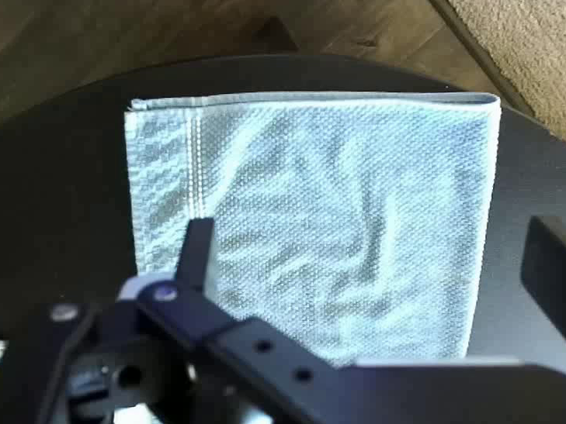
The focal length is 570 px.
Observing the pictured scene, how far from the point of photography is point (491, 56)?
4.135 feet

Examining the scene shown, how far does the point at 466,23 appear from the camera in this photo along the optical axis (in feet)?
4.034

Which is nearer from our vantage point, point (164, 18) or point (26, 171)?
point (26, 171)

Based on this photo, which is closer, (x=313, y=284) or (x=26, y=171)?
(x=26, y=171)

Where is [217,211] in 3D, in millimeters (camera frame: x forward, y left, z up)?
(532, 62, 1)

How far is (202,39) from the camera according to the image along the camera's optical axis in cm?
121.8

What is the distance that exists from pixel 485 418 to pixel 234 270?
47.8 cm

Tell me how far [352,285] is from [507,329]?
0.177 m

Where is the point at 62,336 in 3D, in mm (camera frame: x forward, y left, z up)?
(101, 39, -22)

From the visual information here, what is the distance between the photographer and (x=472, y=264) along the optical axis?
0.574 metres

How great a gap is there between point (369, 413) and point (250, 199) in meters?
0.459

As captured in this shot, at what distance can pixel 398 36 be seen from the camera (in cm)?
124.8

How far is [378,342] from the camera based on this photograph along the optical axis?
60.4 cm

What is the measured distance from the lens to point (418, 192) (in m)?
0.543

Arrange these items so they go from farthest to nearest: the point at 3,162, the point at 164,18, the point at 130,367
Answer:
the point at 164,18 → the point at 3,162 → the point at 130,367

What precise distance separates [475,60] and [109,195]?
999mm

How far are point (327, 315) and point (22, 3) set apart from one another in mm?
985

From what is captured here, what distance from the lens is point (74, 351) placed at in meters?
0.098

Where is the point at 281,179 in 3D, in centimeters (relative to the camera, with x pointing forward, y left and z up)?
(52.5, 0.2, 3.0)

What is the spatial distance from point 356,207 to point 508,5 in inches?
35.67

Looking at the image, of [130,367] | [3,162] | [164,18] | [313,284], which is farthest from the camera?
[164,18]

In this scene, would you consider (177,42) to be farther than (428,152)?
Yes

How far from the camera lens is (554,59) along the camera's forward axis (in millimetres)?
1272
